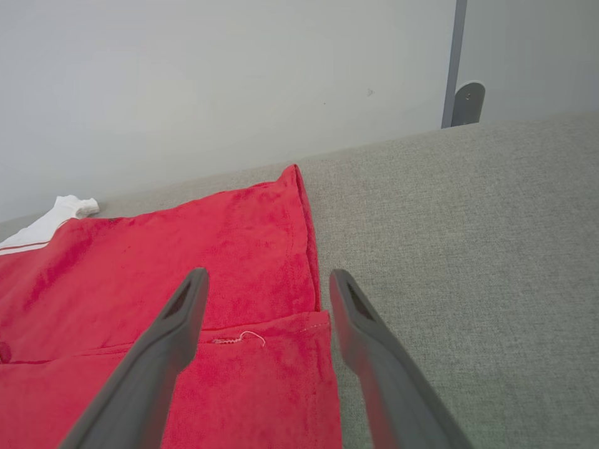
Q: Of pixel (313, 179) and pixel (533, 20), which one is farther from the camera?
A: Pixel (533, 20).
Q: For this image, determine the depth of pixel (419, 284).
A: 199 mm.
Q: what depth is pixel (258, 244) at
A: 249 mm.
